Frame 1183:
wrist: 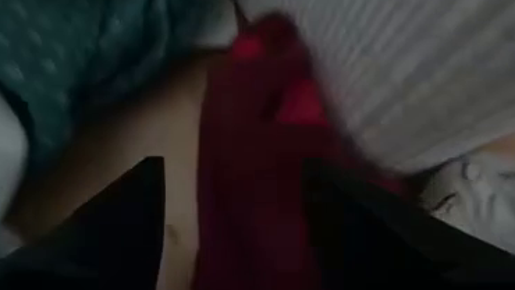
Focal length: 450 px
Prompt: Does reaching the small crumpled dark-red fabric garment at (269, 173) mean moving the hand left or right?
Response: Right

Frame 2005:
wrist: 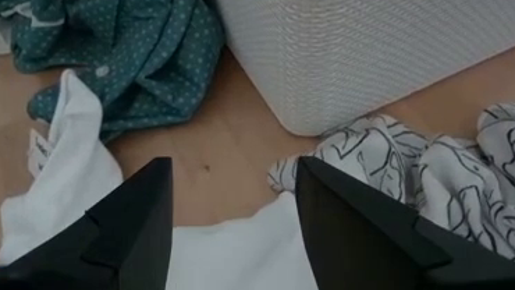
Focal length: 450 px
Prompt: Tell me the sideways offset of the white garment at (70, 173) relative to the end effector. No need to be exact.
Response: Left by 4 inches

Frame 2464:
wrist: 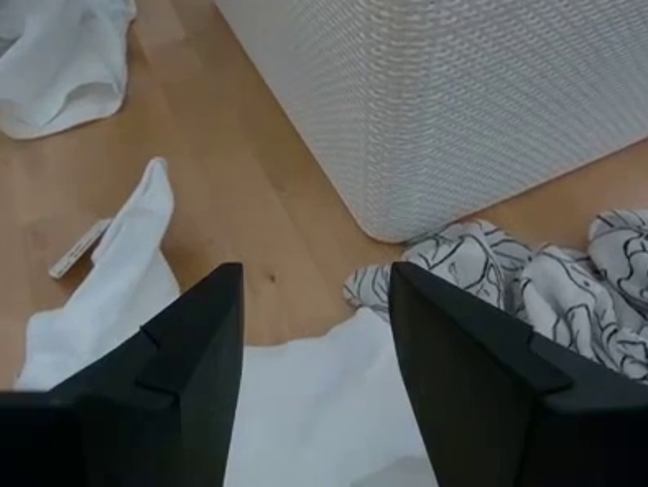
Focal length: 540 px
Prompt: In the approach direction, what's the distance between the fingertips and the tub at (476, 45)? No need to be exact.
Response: 5 inches

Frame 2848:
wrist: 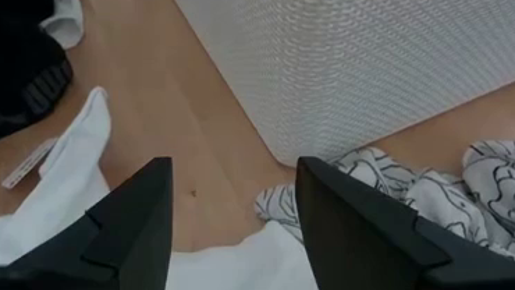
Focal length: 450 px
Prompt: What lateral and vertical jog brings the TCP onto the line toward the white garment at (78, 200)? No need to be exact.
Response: Left by 3 inches; down by 4 inches

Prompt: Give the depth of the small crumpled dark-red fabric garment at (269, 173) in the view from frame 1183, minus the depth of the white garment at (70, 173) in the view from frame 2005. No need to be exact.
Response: -6 inches

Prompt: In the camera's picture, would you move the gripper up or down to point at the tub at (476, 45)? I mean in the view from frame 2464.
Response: Up

